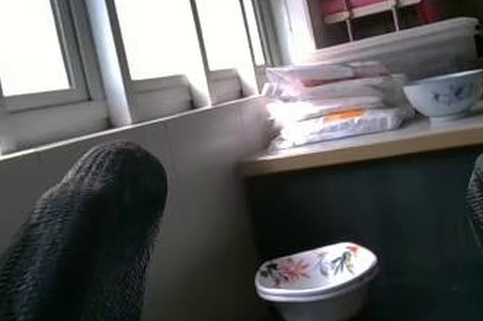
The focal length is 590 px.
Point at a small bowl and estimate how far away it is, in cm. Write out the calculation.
Position in the image: (444, 98)
Opposite edges: (411, 103), (482, 90)
Size in pixels = √((482 − 411)² + (103 − 90)²) = 72 px
Actual size ≈ 9.7 cm
Depth = focal length × actual size ÷ size in pixels = 590 × 9.7 ÷ 72 = 79.5 cm
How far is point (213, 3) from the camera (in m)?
1.02
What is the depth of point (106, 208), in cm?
7.6
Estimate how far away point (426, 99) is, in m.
0.81
